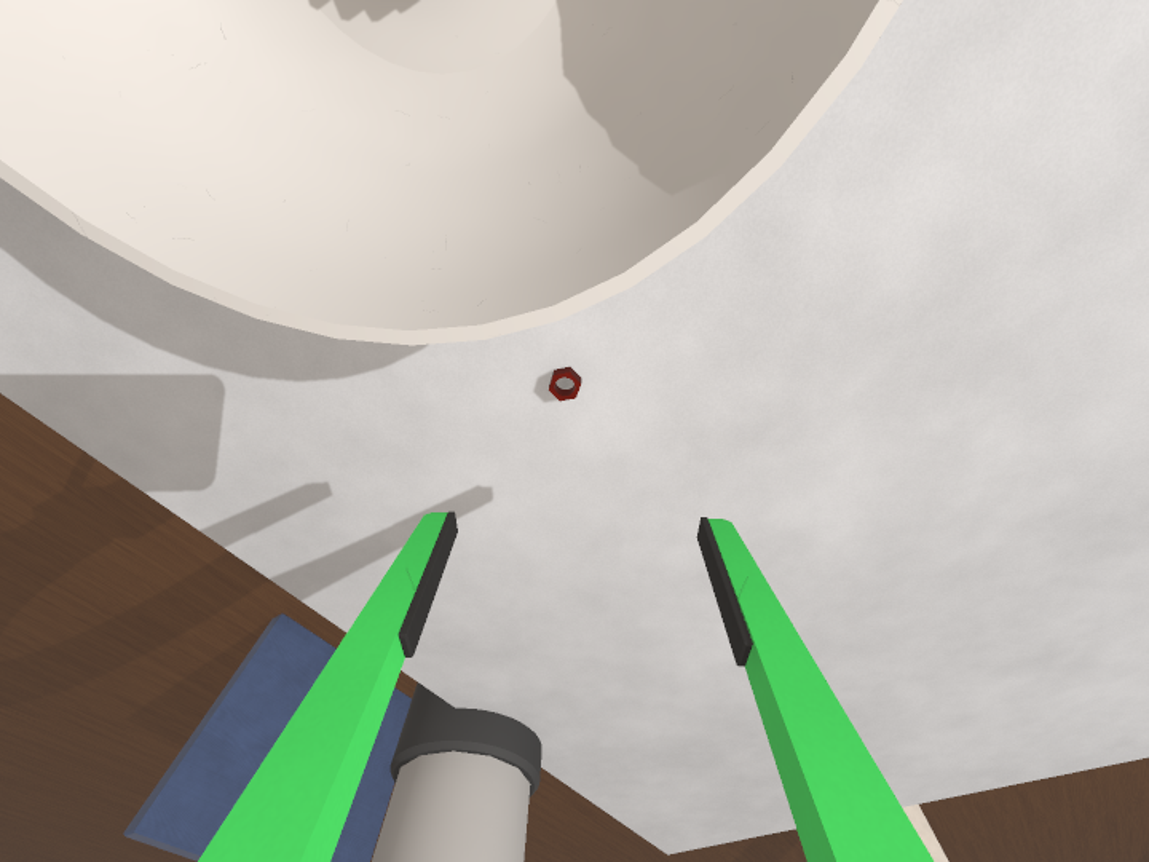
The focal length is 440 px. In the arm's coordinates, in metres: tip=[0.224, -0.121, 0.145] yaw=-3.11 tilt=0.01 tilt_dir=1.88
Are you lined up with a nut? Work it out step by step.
Nut: pixel (560, 391)
Where the gripper would land: (579, 405)
Offset right in the image ≈ -0.006 m
Offset up in the image ≈ 0.006 m
Image right, in the arm's axes = (cos(yaw), sin(yaw)) = (cos(-3.11), sin(-3.11)) = (-1.000, -0.032)
Image up, in the arm's axes = (-sin(yaw), cos(yaw)) = (0.032, -1.000)
Move = offset right × image right + offset up × image up = -0.006 × (-1.000, -0.032) + 0.006 × (0.032, -1.000) = (0.006, -0.006) m
New position = tip + move = (0.224, -0.121) + (0.006, -0.006) = (0.230, -0.127) m
Length of the move = √(0.006² + (-0.006)²) = 0.008 m
Lined up (within 0.02 m)? 0.008 < 0.02, so yes
